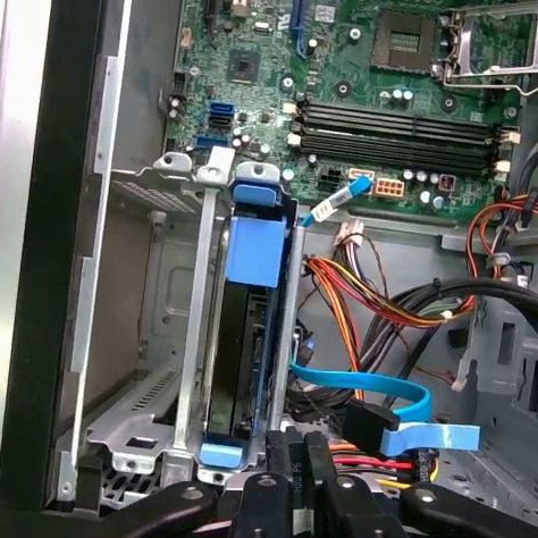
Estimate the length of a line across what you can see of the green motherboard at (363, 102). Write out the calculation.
Actual span ≈ 24.5 cm
Opposite edges: (173, 84), (518, 117)
Span in the image = sqrt((518 - 173)^2 + (117 - 84)^2) = 347 px
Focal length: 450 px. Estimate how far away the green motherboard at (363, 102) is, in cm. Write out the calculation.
Depth = focal length * actual span / span in the image = 450 * 24.5 / 347 = 31.8 cm
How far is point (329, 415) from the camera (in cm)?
27.4
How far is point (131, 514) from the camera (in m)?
0.100
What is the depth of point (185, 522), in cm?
10.1
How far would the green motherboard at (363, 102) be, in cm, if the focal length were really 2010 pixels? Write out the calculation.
Depth = focal length * actual span / span in the image = 2010 * 24.5 / 347 = 141.9 cm
